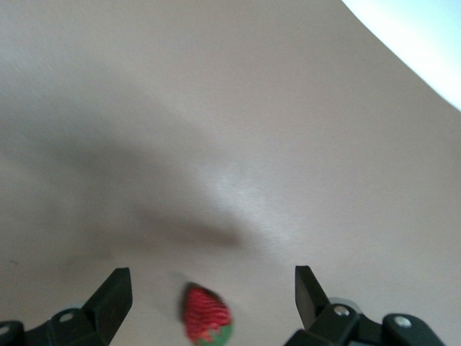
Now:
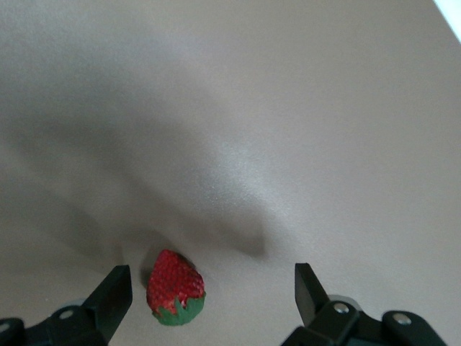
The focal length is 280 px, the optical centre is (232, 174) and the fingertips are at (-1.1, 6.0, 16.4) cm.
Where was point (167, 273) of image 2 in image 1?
[199, 308]
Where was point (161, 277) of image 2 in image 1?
[195, 312]
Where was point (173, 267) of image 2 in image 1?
[204, 303]
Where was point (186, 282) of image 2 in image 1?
[215, 313]
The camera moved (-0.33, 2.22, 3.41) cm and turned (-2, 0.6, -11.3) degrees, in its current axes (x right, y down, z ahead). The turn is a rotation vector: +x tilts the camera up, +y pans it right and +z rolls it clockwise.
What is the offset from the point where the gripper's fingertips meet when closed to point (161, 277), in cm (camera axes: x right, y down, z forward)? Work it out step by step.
In image 1: (195, 312)
Lens distortion: small, but the point shifts too little to triangulate reliably
Depth by eye ≈ 14.6 cm
Right of the camera = (x − centre x) × depth ÷ focal length = (161 − 232) × 14.6 ÷ 280 = -3.7 cm
Down from the camera = (y − centre y) × depth ÷ focal length = (277 − 174) × 14.6 ÷ 280 = 5.4 cm
From the fingertips = (right, down, depth) − fingertips = (-3.7, 5.4, 14.6) − (-1.1, 6.0, 16.4) = (-2.6, -0.6, -1.8) cm
Is that point where the fingertips would close? maybe
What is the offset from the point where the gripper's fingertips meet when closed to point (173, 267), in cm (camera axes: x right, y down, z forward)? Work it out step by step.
In image 1: (204, 303)
Lens distortion: small
Without the rotation = (204, 303) rotated by (2, -0.6, 11.3) degrees = (178, 283)
Parallax in y = 283 − 267 = 16 px
Pixels from centre = 283 − 174 = 109 px
Depth = (focal length × move down − pixels from centre × move ahead) ÷ parallax = (280 × 2.22 − 109 × 3.41) ÷ 16 = (621.6 − 371.69) ÷ 16 = 249.91 ÷ 16 = 15.6 cm
Right of the camera = (x − centre x) × depth ÷ focal length = (173 − 232) × 15.6 ÷ 280 = -3.3 cm
Down from the camera = (y − centre y) × depth ÷ focal length = (267 − 174) × 15.6 ÷ 280 = 5.2 cm
From the fingertips = (right, down, depth) − fingertips = (-3.3, 5.2, 15.6) − (-1.1, 6.0, 16.4) = (-2.2, -0.8, -0.8) cm
Is that point where the fingertips would close? maybe
